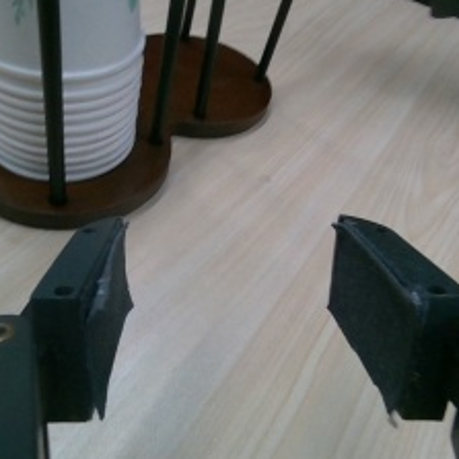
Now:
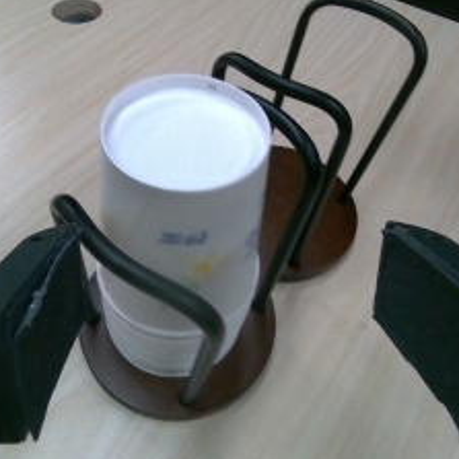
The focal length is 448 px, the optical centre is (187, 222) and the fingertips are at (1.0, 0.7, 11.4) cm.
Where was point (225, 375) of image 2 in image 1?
[104, 184]
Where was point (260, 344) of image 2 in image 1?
[149, 168]
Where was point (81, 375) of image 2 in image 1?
out of view
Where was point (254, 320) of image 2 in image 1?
[146, 149]
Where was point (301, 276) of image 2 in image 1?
[206, 130]
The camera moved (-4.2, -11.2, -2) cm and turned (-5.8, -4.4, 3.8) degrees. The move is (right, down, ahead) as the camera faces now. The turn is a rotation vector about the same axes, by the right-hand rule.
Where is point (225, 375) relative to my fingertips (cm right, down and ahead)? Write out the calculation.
Same point in image 1: (104, 184)
Lens distortion: small
Without the rotation = (104, 184) rotated by (5.8, 4.4, -3.8) degrees = (134, 143)
Shift in y = 143 - 375 = -232 px
Pixels from centre = 143 - 222 = -79 px
Depth = (focal length * move down - pixels from centre * move ahead) / shift = (448 * (-11.2) - (-79) * (-2)) / (-232) = (-5017.6 - 158) / (-232) = -5175.6 / (-232) = 22.3 cm
Right of the camera = (x - centre x) * depth / focal length = (225 - 187) * 22.3 / 448 = 1.9 cm
Down from the camera = (y - centre y) * depth / focal length = (375 - 222) * 22.3 / 448 = 7.6 cm
Offset = (right, down, depth) - fingertips = (1.9, 7.6, 22.3) - (1.0, 0.7, 11.4) = (0.9, 6.9, 10.9) cm
Between the fingers? no
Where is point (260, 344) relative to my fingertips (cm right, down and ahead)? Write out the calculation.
Same point in image 1: (149, 168)
Lens distortion: small
Without the rotation = (149, 168) rotated by (5.8, 4.4, -3.8) degrees = (178, 123)
Shift in y = 123 - 344 = -221 px
Pixels from centre = 123 - 222 = -99 px
Depth = (focal length * move down - pixels from centre * move ahead) / shift = (448 * (-11.2) - (-99) * (-2)) / (-221) = (-5017.6 - 198) / (-221) = -5215.6 / (-221) = 23.6 cm
Right of the camera = (x - centre x) * depth / focal length = (260 - 187) * 23.6 / 448 = 3.8 cm
Down from the camera = (y - centre y) * depth / focal length = (344 - 222) * 23.6 / 448 = 6.4 cm
Offset = (right, down, depth) - fingertips = (3.8, 6.4, 23.6) - (1.0, 0.7, 11.4) = (2.8, 5.7, 12.2) cm
Between the fingers? no
